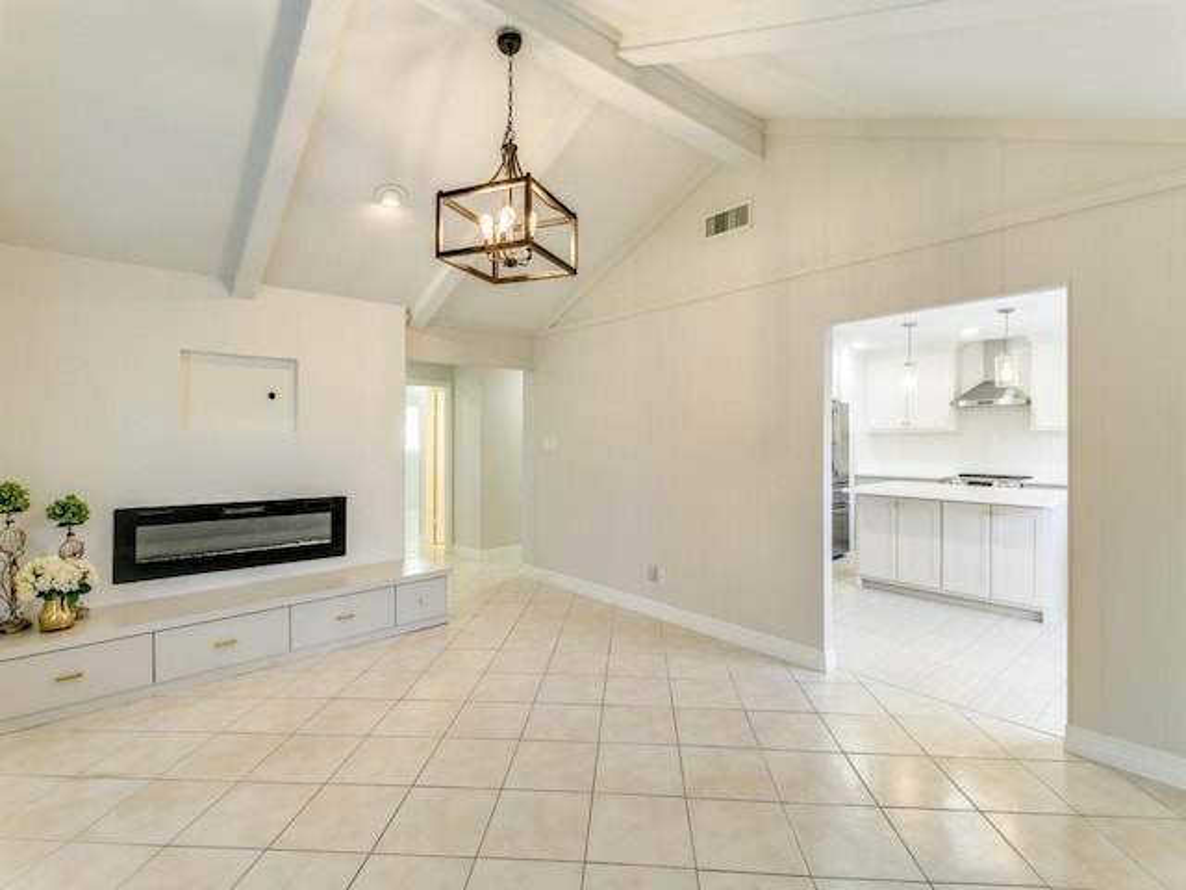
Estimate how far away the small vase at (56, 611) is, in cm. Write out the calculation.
Edges: (38, 617), (75, 617)
True span ≈ 20.2 cm
Apparent span = 75 - 38 = 37 px
Focal length ≈ 550 px
Depth = focal length × true span / apparent span = 550 × 20.2 / 37 = 300.3 cm
